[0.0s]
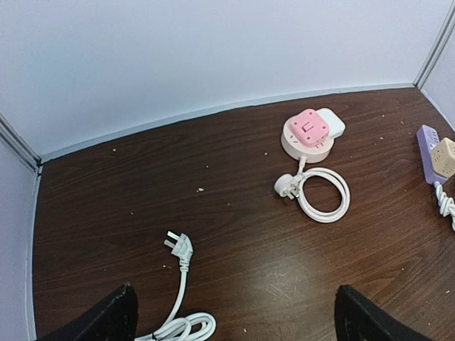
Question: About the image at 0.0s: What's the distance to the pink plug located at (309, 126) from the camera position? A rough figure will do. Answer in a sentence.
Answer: Seen from the camera, the pink plug located at (309, 126) lies at a depth of 0.41 metres.

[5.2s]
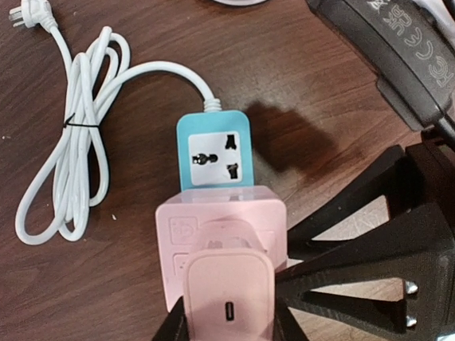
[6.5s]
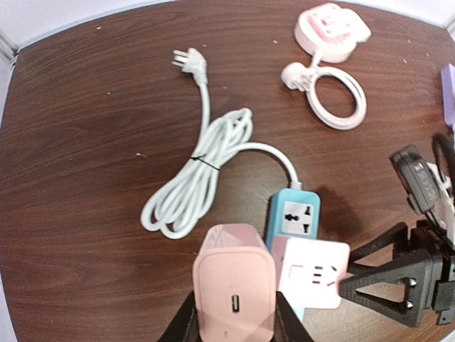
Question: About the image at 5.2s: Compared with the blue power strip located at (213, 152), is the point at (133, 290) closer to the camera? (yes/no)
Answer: no

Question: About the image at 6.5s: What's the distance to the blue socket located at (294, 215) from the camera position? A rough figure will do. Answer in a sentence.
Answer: From the look of it, the blue socket located at (294, 215) is 0.25 metres from the camera.

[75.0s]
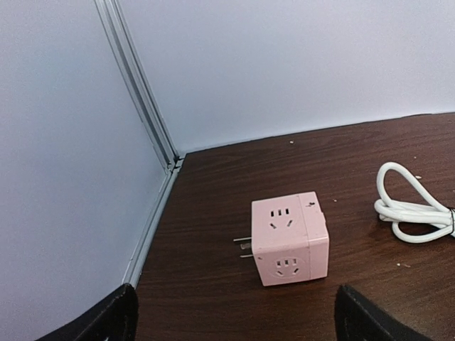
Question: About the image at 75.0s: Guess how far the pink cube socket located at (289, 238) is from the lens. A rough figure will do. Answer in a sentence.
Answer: Relative to the camera, the pink cube socket located at (289, 238) sits at a depth of 0.17 metres.

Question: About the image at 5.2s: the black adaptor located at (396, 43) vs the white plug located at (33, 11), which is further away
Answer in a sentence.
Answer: Looking at the black adaptor located at (396, 43) and the white plug located at (33, 11), the one further back is the white plug.

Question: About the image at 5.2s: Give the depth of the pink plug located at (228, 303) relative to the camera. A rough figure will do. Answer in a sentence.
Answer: The depth of the pink plug located at (228, 303) is 0.08 metres.

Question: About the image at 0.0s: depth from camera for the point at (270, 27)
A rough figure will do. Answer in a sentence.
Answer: Along the camera's viewing axis, the point at (270, 27) is 0.40 metres out.

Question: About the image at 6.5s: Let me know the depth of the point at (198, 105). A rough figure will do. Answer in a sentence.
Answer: From the lens, the point at (198, 105) is about 0.30 metres away.

